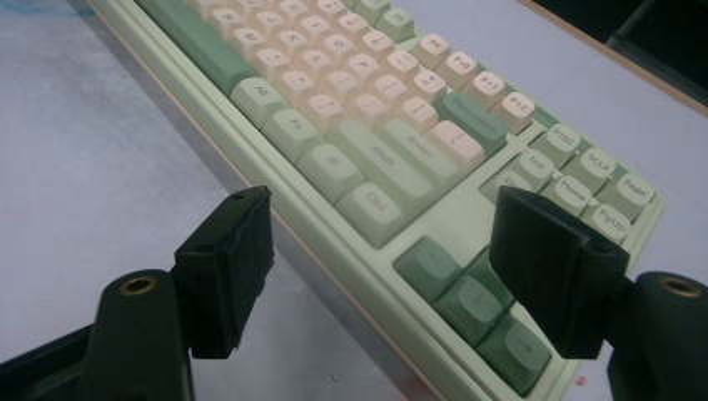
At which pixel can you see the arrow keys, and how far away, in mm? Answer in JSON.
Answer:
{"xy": [480, 301], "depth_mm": 119}

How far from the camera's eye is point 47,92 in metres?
0.162

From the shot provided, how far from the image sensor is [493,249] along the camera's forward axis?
10.2 centimetres

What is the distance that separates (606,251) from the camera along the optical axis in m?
0.068

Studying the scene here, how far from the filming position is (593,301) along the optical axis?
0.070 meters

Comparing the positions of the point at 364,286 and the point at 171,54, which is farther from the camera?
the point at 171,54

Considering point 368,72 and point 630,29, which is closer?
point 368,72

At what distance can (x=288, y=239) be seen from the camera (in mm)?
148

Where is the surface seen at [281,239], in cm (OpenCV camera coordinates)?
(-2.9, 1.6, 14.7)

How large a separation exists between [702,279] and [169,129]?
0.288 meters

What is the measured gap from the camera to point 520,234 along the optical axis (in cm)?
8.8

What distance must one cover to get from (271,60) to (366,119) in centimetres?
5.3

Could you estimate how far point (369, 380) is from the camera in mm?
124

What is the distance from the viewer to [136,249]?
0.130 m

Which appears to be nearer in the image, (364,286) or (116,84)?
(364,286)

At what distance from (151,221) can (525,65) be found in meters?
0.298

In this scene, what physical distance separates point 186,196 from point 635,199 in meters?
0.194

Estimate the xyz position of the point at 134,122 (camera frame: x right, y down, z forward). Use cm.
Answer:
(-9.9, -3.5, 16.4)
